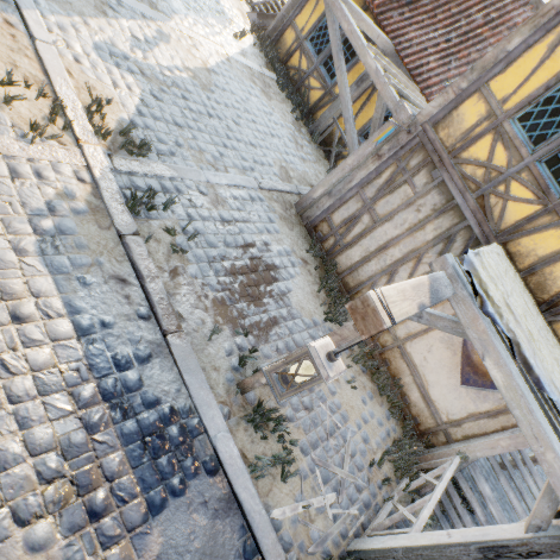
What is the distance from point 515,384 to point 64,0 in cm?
860

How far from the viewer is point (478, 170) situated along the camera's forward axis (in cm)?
638

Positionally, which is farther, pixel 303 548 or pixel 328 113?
pixel 328 113

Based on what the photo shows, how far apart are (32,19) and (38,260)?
4026 millimetres

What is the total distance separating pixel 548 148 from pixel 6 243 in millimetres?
7172

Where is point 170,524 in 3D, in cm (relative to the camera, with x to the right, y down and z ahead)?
(-110, 249, 363)

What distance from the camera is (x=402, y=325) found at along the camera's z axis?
7394mm

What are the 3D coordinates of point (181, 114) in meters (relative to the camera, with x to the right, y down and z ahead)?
(-1.81, -3.00, 7.47)

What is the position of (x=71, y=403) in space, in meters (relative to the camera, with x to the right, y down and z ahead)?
(-2.02, 1.22, 3.65)

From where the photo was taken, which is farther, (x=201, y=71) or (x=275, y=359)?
(x=201, y=71)

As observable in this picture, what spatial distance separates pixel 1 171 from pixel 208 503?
434 cm

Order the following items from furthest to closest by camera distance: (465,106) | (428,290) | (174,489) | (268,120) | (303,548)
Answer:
(268,120) → (465,106) → (303,548) → (174,489) → (428,290)

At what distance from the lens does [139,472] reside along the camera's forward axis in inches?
146

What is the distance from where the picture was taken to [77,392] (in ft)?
12.3

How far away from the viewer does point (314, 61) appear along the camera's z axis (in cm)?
1152

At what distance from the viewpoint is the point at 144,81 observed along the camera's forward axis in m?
7.20

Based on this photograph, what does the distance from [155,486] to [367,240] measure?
227 inches

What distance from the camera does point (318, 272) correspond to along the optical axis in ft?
26.3

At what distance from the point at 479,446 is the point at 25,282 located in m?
7.09

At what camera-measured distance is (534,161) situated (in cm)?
590

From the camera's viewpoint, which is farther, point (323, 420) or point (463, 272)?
point (323, 420)

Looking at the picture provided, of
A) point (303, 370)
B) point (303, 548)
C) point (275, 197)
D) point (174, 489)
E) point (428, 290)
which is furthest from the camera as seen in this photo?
point (275, 197)

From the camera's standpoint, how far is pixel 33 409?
11.2 feet
